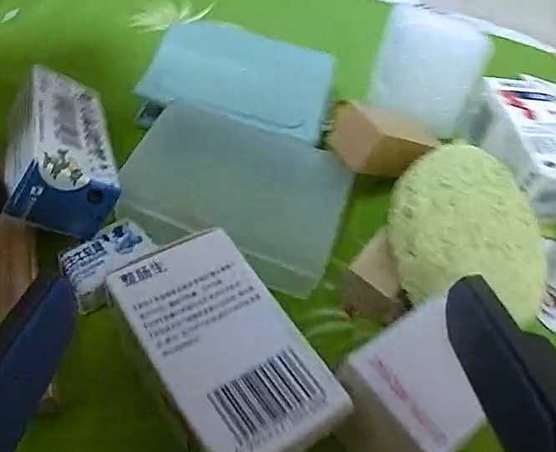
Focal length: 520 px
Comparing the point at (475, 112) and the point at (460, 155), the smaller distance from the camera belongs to the point at (460, 155).
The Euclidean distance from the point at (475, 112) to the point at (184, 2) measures 18.8 centimeters.
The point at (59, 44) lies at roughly 25.5 centimeters from the camera.
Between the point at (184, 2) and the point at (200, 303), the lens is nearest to the point at (200, 303).
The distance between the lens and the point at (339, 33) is 30.3 centimeters.
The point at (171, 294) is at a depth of 14.5 centimeters.
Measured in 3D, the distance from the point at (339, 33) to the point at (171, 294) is 22.0 centimeters.
